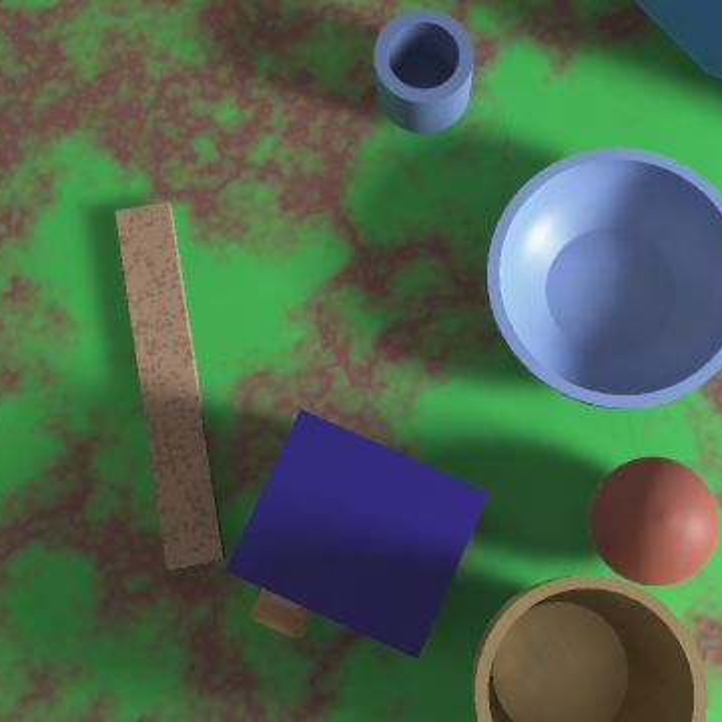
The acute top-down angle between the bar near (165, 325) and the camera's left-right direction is 80 deg.
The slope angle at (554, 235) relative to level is 29 deg.
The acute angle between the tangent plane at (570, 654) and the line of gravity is 90 deg.
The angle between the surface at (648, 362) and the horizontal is 30 deg.
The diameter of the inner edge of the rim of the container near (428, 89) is 2.3 cm.
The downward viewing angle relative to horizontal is 79 deg.
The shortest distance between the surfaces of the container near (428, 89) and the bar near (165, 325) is 8.0 cm.
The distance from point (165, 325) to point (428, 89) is 11.6 cm.
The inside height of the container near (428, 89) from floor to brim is 2.3 cm.
